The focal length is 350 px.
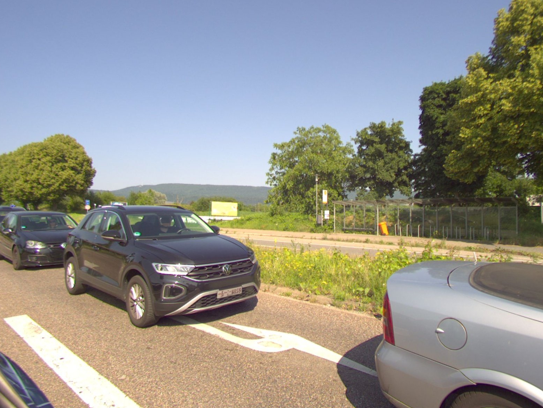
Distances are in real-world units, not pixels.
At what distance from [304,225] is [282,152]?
10.8 metres

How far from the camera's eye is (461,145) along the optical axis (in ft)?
76.0

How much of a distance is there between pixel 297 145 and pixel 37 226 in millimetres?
25531

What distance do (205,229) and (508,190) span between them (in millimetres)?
34266

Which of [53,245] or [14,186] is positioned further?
[14,186]

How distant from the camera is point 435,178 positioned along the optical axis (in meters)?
28.8

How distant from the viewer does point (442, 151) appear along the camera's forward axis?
27725 millimetres

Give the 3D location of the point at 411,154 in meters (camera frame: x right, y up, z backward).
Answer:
(12.76, 4.37, -30.85)

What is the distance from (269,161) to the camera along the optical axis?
128 ft

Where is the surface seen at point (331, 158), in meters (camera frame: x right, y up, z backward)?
(6.23, 4.55, -35.43)

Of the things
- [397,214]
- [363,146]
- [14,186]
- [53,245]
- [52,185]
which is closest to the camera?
[53,245]

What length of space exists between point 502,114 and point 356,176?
15586 millimetres

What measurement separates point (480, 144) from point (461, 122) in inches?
210

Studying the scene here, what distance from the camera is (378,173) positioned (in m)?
30.8

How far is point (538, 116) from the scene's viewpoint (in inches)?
611

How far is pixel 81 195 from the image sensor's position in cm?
7445

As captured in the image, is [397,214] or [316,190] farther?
[397,214]

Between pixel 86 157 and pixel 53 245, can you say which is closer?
pixel 53 245

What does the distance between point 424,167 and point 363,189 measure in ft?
24.9

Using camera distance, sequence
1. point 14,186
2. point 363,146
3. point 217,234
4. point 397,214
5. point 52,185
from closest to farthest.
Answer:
point 217,234
point 397,214
point 363,146
point 52,185
point 14,186

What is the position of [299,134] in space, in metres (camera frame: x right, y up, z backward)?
(2.96, 7.02, -35.86)

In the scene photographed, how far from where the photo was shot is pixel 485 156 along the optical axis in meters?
20.5

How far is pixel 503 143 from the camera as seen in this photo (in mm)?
17672
